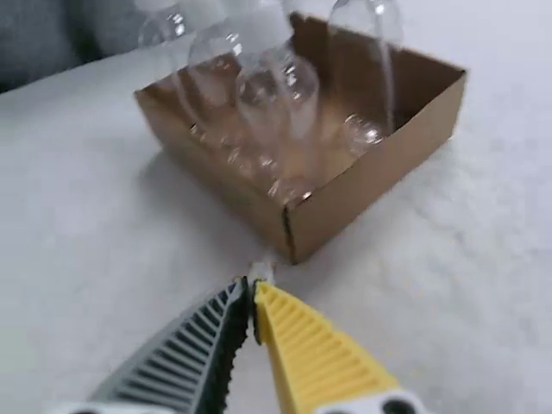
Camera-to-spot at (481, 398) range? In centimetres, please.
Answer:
About 16.2 cm.
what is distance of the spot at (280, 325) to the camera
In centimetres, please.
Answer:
About 10.8 cm.
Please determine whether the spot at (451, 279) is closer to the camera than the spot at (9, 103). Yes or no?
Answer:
Yes.
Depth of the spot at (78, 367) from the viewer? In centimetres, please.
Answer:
About 19.6 cm.
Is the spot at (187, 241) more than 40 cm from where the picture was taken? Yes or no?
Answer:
No.
